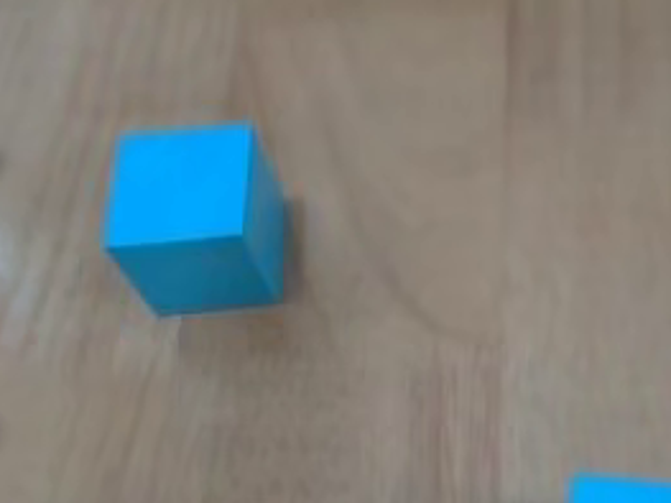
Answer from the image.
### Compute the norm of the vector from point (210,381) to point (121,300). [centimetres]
3.4 cm

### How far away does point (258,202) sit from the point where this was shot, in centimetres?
23.5 cm

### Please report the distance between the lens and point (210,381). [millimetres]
237 mm

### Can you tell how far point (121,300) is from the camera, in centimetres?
25.6 cm

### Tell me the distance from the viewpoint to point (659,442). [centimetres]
20.3 cm

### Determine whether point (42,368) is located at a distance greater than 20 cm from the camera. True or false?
True

